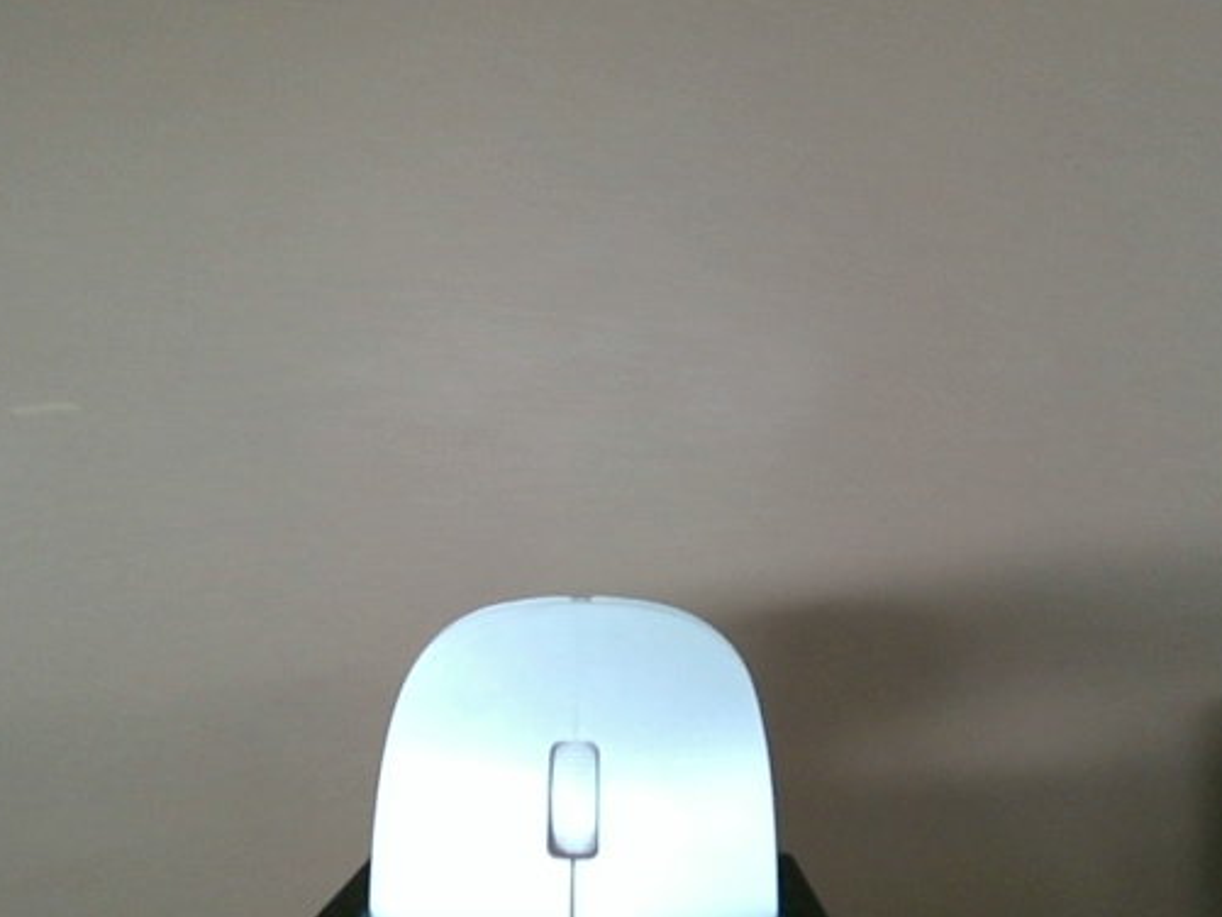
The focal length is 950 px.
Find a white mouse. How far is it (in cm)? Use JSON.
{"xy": [571, 881], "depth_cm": 13.3}
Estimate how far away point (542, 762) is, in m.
0.138
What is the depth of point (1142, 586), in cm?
24.0
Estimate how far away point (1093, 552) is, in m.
0.241
